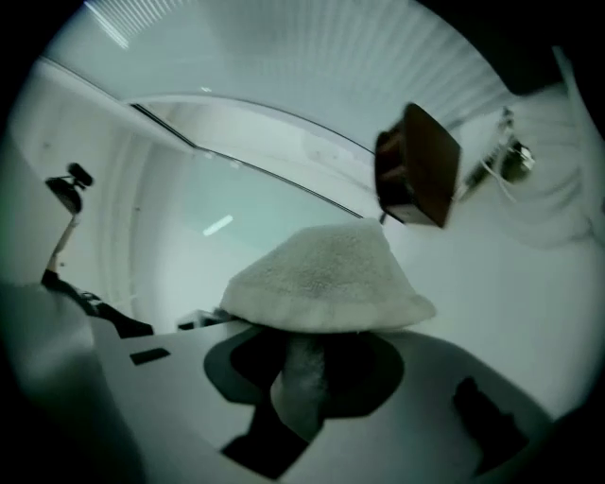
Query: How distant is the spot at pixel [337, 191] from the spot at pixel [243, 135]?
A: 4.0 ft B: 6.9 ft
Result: A
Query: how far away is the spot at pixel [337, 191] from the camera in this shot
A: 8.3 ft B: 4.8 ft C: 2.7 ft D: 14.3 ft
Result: B
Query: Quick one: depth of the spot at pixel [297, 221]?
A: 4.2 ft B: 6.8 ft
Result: A
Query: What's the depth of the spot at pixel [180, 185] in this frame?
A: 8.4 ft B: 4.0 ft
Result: B
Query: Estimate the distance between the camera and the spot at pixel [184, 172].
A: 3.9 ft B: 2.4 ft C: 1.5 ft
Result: A
